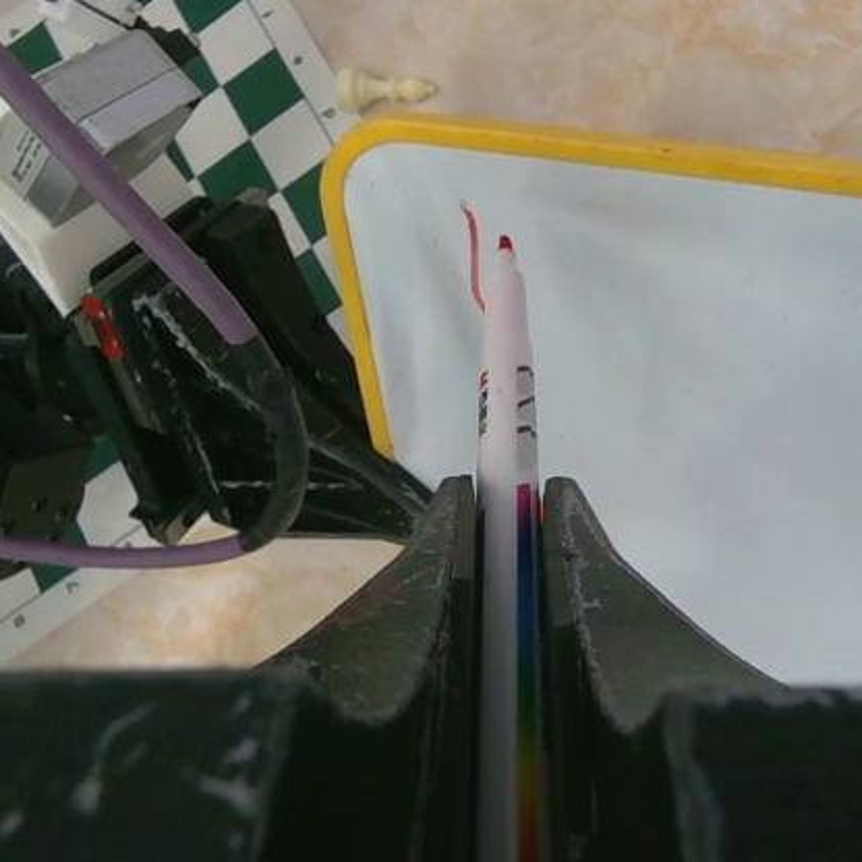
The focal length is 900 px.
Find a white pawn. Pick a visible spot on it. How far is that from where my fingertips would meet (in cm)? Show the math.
Where the fingertips would meet: pixel (519, 495), depth: about 14.9 cm
White pawn: pixel (363, 90), depth: about 46.4 cm
Forward = object depth - fingertip depth = 46.4 - 14.9 = 31.5 cm
Right of the fingertips: about -8.9 cm
Down from the fingertips: about -16.6 cm
Total distance = sqrt(forward^2 + right^2 + down^2) = sqrt(31.5^2 + (-8.9)^2 + (-16.6)^2) = 36.7 cm
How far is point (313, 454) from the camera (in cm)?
27.7
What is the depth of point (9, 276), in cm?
29.8
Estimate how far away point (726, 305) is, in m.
0.211
